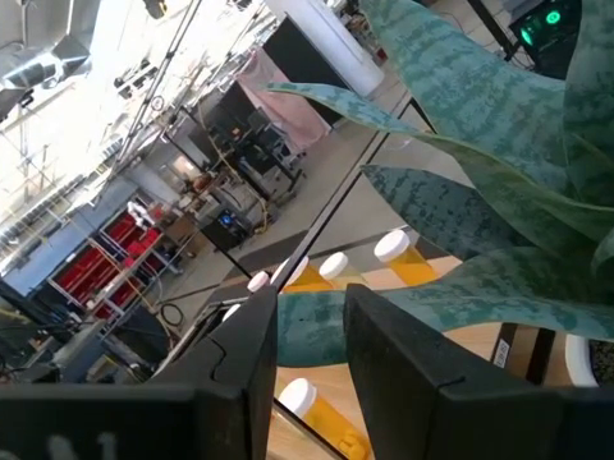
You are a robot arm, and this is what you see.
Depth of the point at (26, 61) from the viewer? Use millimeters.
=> I'd say 3554 mm.
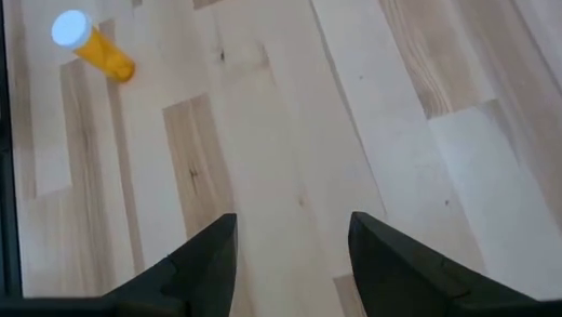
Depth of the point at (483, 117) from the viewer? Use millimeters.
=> I'd say 226 mm.
